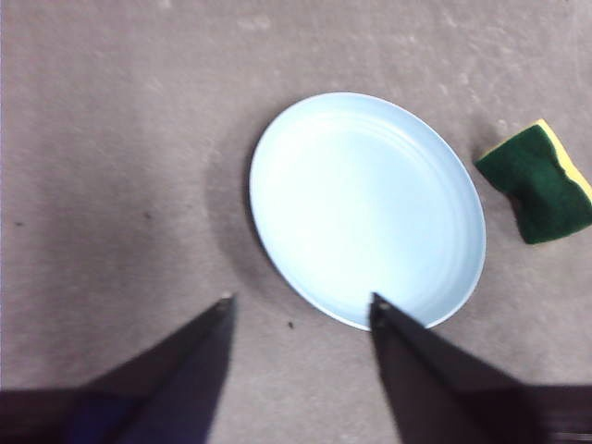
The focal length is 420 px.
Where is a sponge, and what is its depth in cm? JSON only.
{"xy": [529, 166], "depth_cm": 38.5}
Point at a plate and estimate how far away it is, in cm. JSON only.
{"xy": [366, 205], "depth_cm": 34.9}
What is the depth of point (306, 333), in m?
0.297
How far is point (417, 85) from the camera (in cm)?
43.7
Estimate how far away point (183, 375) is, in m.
0.089
